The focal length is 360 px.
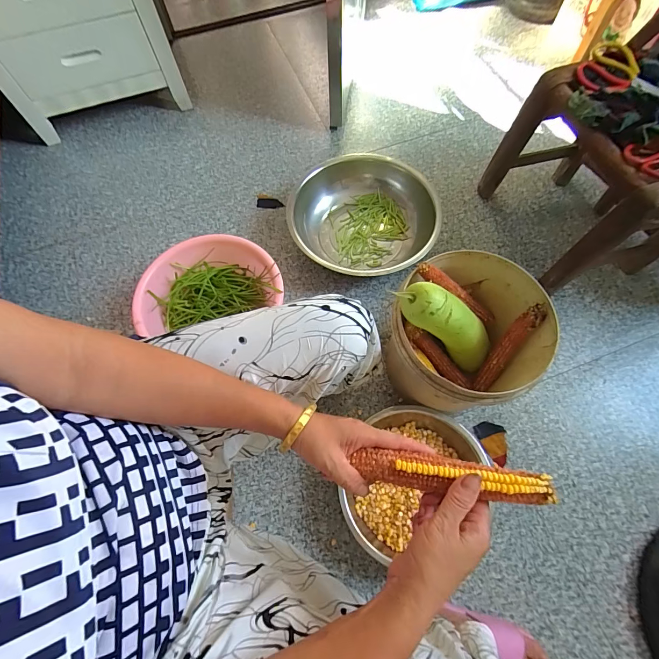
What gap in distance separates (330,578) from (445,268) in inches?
20.88

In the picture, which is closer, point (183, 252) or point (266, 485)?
point (266, 485)

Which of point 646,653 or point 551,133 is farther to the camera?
point 551,133

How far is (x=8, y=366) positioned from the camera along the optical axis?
23.1 cm

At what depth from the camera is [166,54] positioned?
1.076 meters

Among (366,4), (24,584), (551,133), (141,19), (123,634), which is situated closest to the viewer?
(24,584)

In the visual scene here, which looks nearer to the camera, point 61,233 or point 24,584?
point 24,584

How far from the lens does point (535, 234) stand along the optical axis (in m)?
0.973

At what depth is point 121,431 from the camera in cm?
31.7

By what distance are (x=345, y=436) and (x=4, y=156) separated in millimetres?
1421

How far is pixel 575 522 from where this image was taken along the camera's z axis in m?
0.693

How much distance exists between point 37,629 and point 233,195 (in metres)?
1.036

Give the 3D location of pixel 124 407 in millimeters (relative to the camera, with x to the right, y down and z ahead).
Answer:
(-183, 70, 319)

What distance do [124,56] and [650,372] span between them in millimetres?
1581

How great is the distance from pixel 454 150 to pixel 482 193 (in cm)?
19.7

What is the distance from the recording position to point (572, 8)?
1315 millimetres

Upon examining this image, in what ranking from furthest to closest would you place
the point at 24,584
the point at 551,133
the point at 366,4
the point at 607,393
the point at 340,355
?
the point at 366,4 > the point at 551,133 > the point at 607,393 > the point at 340,355 > the point at 24,584

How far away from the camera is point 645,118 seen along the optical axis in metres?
0.652

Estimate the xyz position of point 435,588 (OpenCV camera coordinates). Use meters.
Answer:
(0.082, 0.201, 0.276)

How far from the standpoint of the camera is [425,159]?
43.48 inches

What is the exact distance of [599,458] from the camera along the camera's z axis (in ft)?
2.427

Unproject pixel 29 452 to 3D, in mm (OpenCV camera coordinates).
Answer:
(-164, 67, 195)

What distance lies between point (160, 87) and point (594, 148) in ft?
3.952
